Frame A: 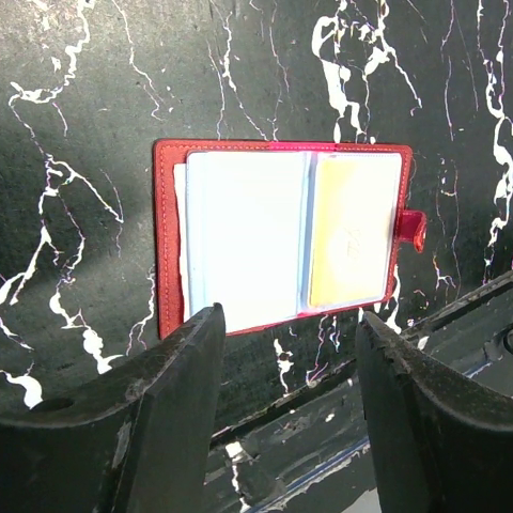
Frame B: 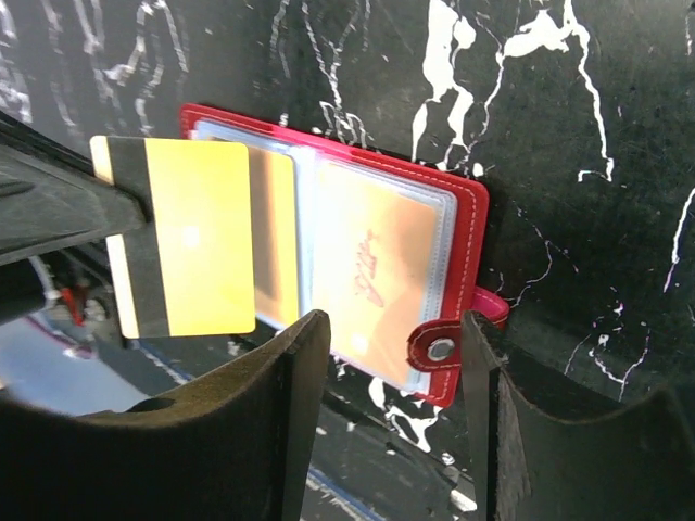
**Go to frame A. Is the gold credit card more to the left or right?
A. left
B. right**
B

